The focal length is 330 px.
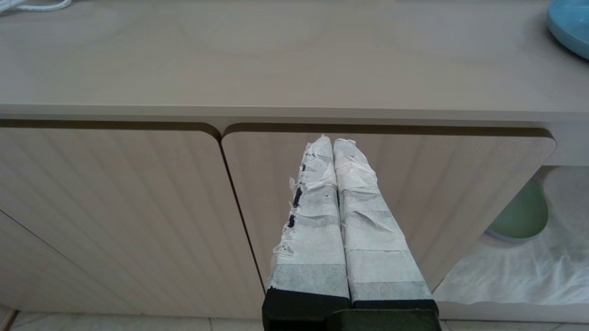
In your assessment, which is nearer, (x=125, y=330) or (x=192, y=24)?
(x=192, y=24)

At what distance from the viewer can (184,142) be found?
15.67 inches

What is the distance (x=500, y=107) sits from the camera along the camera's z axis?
1.129ft

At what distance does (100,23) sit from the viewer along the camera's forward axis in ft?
1.601

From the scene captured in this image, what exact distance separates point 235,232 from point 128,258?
281 millimetres

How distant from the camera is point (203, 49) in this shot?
0.436m

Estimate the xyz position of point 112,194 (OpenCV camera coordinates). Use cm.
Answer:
(-27.4, 4.4, 49.8)

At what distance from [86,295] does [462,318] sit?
3.620 ft

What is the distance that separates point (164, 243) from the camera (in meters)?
0.620

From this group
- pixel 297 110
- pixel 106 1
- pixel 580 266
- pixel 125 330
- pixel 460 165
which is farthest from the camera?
pixel 125 330

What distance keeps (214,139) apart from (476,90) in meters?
0.308

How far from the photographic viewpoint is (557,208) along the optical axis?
73.5cm

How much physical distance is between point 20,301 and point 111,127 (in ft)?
3.258

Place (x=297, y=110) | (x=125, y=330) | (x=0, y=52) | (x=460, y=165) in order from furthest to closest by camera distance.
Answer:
(x=125, y=330) → (x=0, y=52) → (x=460, y=165) → (x=297, y=110)

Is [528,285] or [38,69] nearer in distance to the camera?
[38,69]

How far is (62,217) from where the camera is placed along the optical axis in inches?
22.25

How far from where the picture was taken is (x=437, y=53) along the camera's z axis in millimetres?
413

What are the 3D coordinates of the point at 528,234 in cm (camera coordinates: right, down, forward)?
(51.2, 15.2, 68.6)

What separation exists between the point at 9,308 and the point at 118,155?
1100mm

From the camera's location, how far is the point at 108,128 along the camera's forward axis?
390mm

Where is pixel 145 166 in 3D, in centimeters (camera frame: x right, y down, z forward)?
(-19.8, 0.2, 44.1)

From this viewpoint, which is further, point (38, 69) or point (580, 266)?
point (580, 266)

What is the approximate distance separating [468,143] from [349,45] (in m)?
0.195
